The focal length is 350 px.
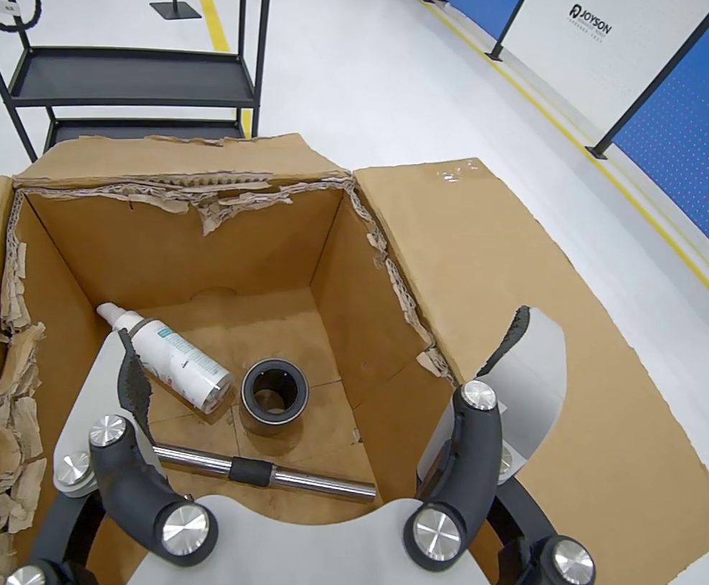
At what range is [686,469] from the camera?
192 mm

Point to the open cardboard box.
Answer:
[358,267]

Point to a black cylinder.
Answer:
[274, 395]

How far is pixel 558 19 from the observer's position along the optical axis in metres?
2.552

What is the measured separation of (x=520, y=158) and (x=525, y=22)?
1533 millimetres

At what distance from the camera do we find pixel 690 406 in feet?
4.572

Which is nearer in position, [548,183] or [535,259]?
[535,259]

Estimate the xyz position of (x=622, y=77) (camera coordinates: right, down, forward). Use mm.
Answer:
(1720, -1378, 2268)

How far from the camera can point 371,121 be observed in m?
1.925

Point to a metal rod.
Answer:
[289, 479]

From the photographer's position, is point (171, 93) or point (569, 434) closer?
point (569, 434)

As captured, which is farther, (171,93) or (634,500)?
(171,93)

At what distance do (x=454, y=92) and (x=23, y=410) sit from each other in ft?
9.137

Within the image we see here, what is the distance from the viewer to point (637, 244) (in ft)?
6.426

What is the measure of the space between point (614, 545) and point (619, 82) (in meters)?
3.032

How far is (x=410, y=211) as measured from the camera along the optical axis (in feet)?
0.850

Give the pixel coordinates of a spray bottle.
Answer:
(171,359)

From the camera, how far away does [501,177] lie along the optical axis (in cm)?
193.8

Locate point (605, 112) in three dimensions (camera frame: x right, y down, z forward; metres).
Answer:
(1.673, -1.200, 2.388)

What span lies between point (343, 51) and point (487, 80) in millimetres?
1128

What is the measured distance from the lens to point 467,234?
0.838 feet
